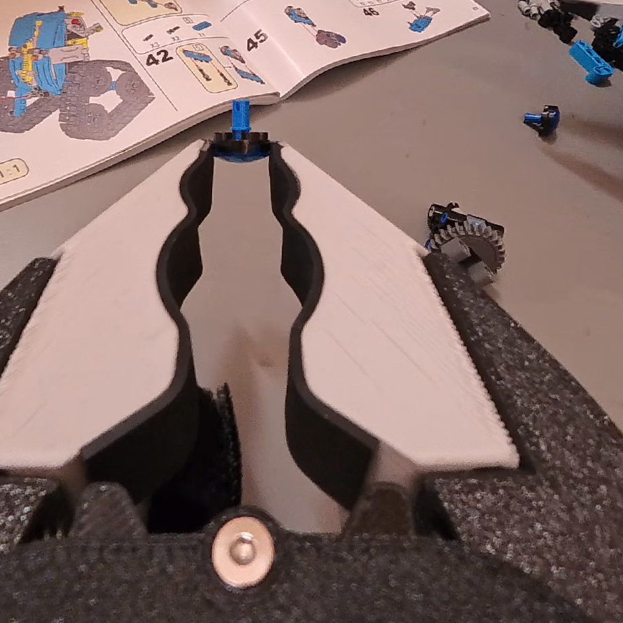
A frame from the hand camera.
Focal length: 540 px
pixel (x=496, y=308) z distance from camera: 90 millimeters
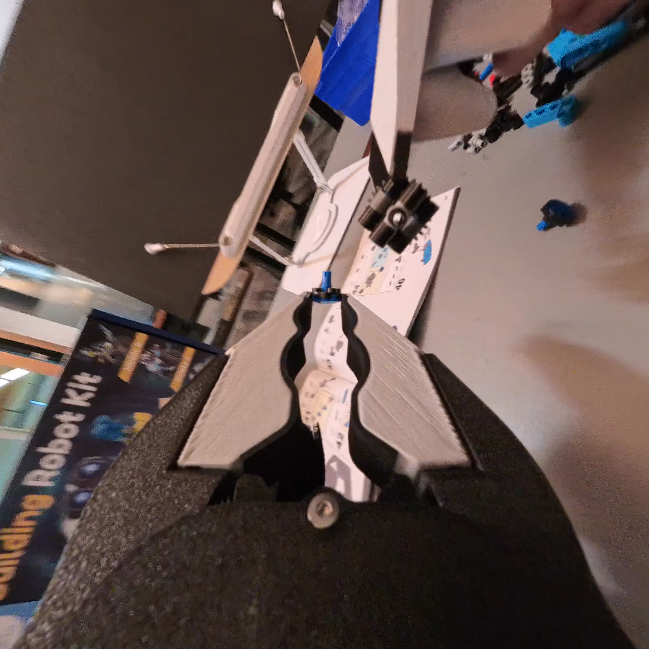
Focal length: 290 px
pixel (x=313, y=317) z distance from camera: 385 millimeters
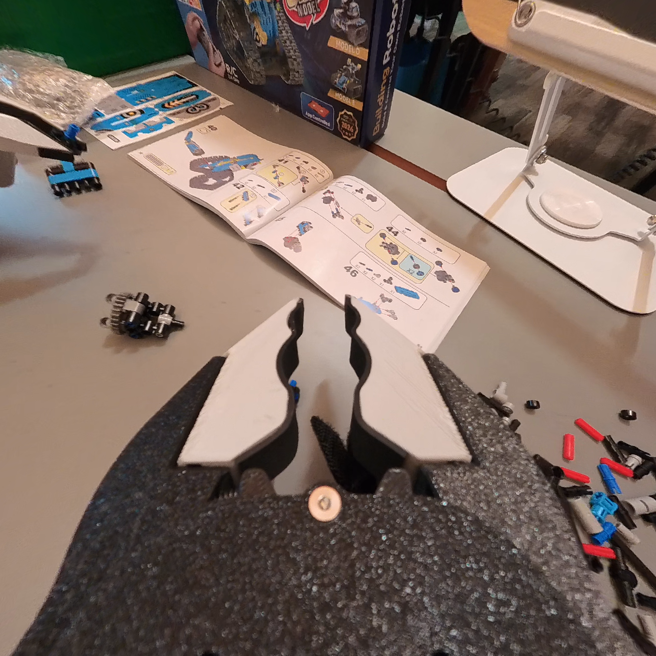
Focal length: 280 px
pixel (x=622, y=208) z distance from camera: 307 millimeters
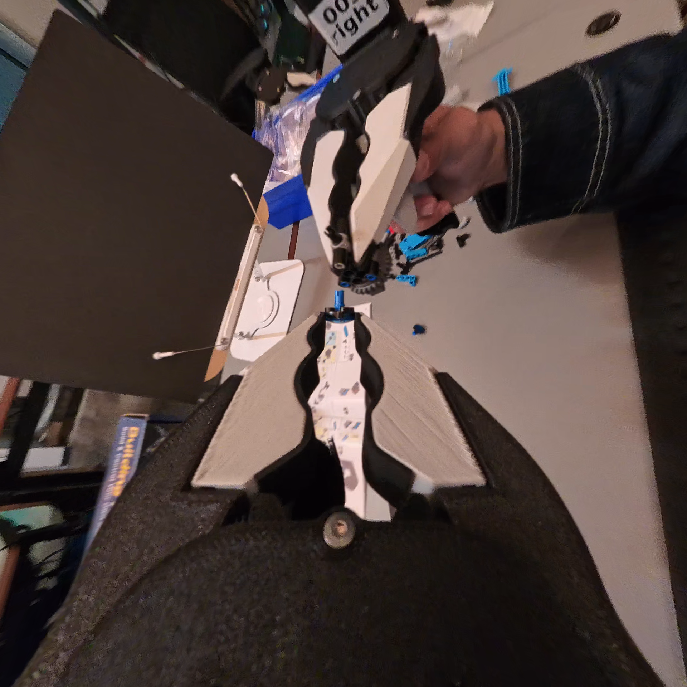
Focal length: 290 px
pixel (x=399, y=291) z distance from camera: 449 millimeters
